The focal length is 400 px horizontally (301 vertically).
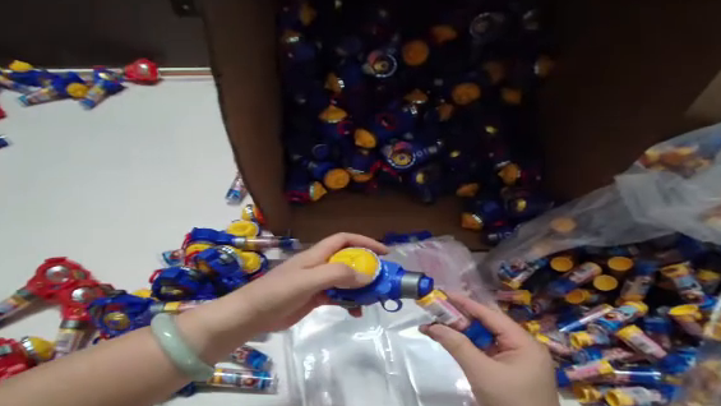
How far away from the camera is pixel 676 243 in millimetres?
453

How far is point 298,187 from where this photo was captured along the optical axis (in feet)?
2.028

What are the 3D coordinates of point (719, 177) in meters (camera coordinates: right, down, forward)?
(0.293, -0.024, 0.353)

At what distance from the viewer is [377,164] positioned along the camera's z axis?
0.598 metres

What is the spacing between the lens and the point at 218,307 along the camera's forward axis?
267mm

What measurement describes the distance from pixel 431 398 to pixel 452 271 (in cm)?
19.9

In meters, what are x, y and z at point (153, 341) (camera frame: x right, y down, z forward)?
(-0.142, 0.124, 0.251)

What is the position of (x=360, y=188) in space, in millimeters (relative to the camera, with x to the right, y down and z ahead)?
(-2, -27, 649)

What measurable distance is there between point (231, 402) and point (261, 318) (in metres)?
0.210

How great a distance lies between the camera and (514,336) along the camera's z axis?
10.68 inches

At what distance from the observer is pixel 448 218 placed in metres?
0.615

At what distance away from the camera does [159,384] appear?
23.6cm

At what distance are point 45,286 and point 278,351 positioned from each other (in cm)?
30.8

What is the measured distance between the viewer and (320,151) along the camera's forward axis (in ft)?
1.937

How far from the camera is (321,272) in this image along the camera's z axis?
27.1 centimetres
